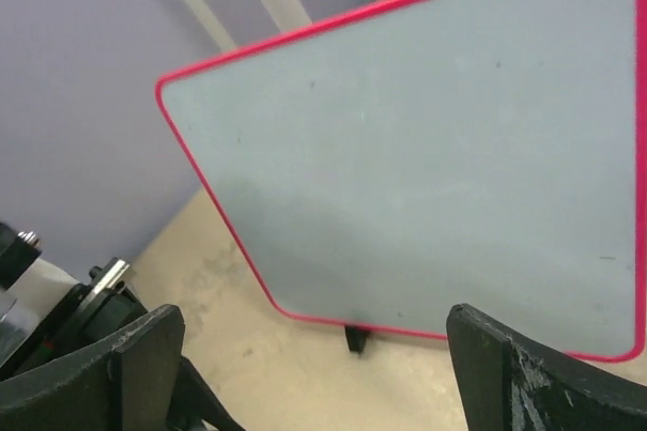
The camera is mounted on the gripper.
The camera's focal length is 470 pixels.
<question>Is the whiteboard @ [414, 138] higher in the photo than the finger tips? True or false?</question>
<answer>true</answer>
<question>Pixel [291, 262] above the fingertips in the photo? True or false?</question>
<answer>true</answer>
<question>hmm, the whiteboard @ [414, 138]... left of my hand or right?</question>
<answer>right</answer>
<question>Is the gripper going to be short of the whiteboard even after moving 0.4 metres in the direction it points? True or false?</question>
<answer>false</answer>
